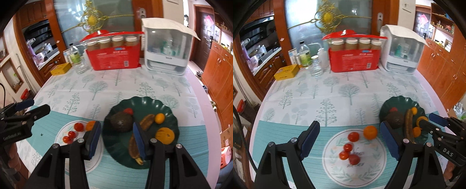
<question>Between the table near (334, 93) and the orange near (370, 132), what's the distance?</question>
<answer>approx. 0.231 meters</answer>
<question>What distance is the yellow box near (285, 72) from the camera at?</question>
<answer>approx. 0.458 meters</answer>
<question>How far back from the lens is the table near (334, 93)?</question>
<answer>approx. 0.397 meters</answer>
